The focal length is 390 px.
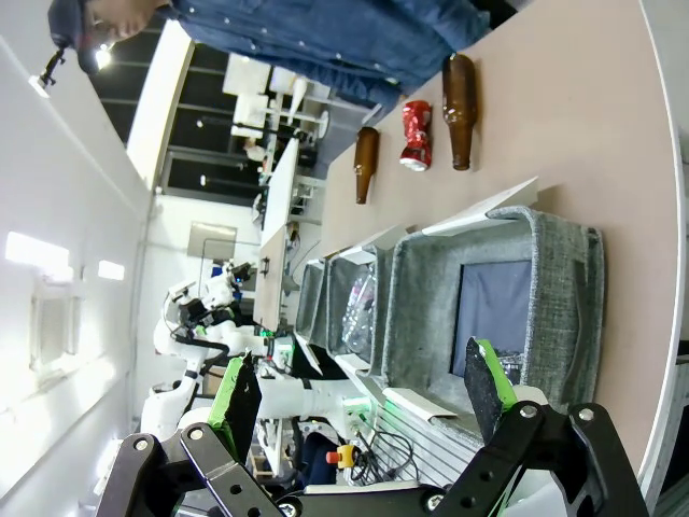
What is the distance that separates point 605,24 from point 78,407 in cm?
385.0

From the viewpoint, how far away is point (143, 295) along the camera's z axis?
15.368 ft

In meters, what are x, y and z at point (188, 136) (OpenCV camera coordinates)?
(-2.190, -1.757, 4.849)

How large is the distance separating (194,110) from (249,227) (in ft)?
6.019

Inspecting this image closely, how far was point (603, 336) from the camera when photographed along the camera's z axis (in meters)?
0.314

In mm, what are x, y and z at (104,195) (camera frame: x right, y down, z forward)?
(-2373, -675, 3253)

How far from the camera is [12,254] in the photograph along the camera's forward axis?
1679mm

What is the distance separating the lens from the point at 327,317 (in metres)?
0.866

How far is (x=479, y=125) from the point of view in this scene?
1.820 ft

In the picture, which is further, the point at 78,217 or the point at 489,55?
the point at 78,217

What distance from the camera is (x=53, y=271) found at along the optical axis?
2277mm

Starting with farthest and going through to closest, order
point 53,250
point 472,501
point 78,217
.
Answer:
point 78,217
point 53,250
point 472,501

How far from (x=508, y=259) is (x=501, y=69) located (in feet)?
0.949

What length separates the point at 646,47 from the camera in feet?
0.876

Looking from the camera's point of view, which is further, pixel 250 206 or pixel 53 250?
pixel 250 206

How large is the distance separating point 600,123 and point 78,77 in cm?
308.2

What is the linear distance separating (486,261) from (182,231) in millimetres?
5039

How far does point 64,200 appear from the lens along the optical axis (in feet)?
7.757

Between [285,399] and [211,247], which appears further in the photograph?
[211,247]

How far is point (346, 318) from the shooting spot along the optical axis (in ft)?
2.708

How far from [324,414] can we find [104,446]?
3628 millimetres

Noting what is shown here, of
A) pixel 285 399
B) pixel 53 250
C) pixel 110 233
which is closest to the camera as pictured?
pixel 285 399

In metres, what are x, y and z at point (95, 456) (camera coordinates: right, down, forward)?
(-2.479, 1.864, 2.926)
